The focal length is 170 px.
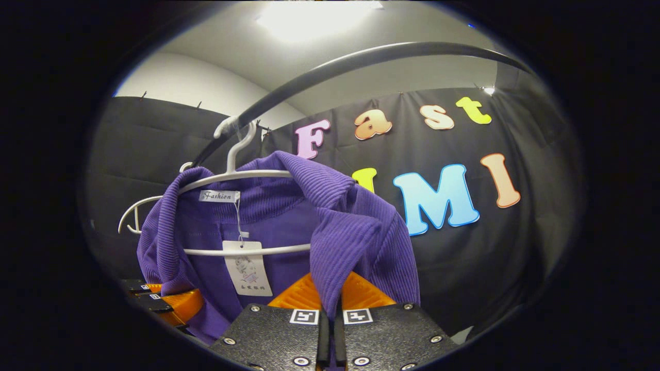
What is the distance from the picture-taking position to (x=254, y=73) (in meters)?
1.471

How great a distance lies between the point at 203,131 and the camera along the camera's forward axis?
33.28 inches

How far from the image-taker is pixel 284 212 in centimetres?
18.0

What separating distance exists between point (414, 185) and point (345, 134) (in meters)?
0.506

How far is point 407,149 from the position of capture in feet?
2.349

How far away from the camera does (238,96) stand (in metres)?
1.462

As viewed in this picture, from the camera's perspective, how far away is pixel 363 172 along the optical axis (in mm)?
782

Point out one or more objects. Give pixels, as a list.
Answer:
- grey ceiling (413, 72)

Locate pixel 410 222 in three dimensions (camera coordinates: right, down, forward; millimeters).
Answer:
(325, 153, 609)

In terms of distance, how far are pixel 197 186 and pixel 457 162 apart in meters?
0.870

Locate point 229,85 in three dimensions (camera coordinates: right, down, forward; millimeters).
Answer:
(-1225, -1413, 1314)

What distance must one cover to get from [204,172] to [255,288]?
173 mm

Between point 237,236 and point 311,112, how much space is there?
9.472 ft

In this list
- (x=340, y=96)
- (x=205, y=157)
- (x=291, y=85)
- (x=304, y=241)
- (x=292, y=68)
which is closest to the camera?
(x=291, y=85)

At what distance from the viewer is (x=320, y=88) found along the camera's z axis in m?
1.985

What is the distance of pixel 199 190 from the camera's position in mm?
157

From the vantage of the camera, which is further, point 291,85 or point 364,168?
point 364,168

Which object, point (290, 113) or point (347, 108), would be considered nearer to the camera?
point (347, 108)
